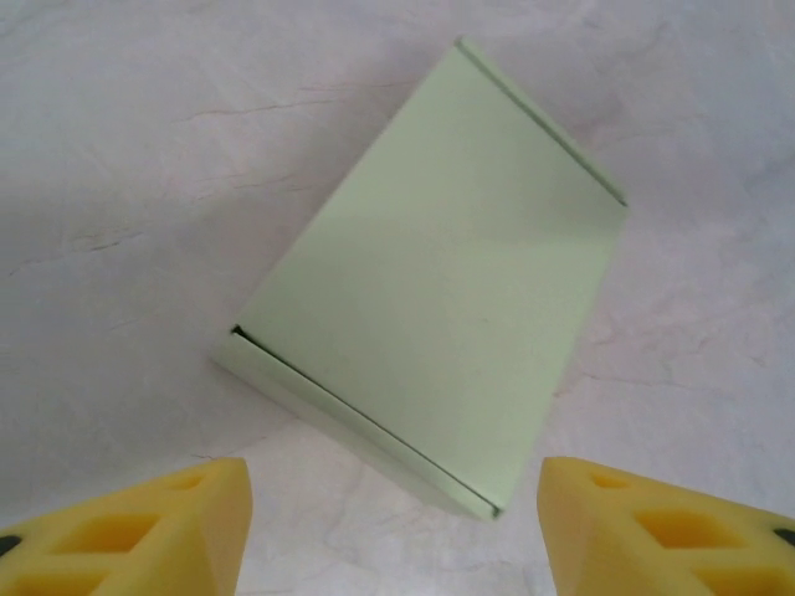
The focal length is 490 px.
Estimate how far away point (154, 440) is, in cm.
15.6
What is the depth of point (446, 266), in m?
0.166
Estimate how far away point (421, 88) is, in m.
0.179
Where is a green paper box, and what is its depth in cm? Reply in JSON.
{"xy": [415, 323], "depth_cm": 15.6}
